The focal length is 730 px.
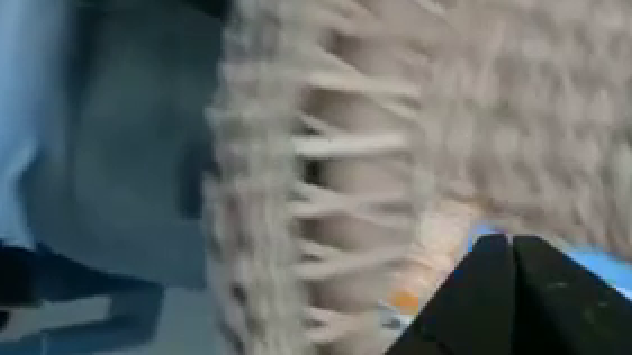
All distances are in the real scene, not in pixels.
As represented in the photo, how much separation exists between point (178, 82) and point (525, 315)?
60.3cm

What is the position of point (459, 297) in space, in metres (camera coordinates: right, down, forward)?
(0.016, 0.013, 0.081)

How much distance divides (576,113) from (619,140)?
0.040ft

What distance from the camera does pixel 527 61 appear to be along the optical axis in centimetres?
17.4

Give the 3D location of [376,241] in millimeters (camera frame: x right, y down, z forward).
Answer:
(18, 18, 205)

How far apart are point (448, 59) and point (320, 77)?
4.3cm

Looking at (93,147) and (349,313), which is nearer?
(349,313)

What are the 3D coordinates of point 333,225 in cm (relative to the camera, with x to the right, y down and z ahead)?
(0.6, 1.4, 21.2)

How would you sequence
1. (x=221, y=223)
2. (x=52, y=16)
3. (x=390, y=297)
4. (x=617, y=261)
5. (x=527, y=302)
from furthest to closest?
(x=52, y=16)
(x=221, y=223)
(x=390, y=297)
(x=617, y=261)
(x=527, y=302)

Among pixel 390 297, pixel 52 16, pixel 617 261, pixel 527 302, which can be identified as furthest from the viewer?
pixel 52 16

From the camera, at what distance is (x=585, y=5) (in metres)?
0.164

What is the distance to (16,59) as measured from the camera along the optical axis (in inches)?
26.09

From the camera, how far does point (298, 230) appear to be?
215 mm

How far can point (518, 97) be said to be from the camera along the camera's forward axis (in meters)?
0.176

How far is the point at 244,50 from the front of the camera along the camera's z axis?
22.4 cm

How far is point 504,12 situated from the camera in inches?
6.99

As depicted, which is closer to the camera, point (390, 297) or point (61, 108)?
point (390, 297)

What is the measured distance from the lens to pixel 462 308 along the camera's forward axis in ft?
0.253

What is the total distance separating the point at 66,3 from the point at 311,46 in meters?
0.532

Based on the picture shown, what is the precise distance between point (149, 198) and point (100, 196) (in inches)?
2.07

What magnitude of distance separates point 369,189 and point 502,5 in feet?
0.206

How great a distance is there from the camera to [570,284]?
8.3 cm
